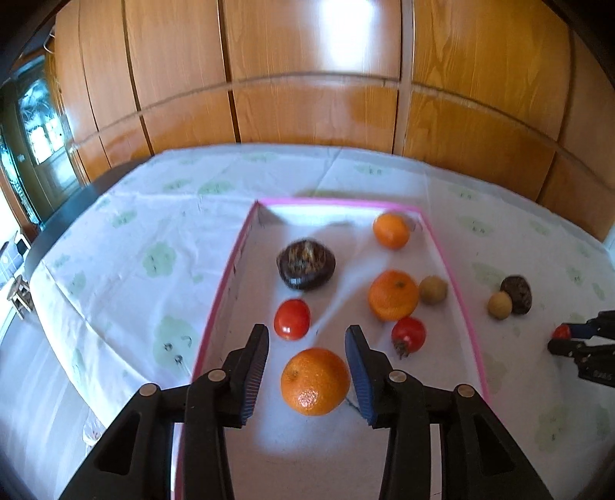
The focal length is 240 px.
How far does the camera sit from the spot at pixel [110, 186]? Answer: Somewhere near 46 centimetres.
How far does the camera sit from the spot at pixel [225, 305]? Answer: Somewhere near 17 centimetres.
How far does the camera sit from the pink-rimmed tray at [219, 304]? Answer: Somewhere near 17 centimetres.
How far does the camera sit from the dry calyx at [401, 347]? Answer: Somewhere near 15 centimetres.
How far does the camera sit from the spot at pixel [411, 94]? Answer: Somewhere near 32 centimetres.
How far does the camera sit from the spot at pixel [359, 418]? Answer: Somewhere near 13 centimetres.
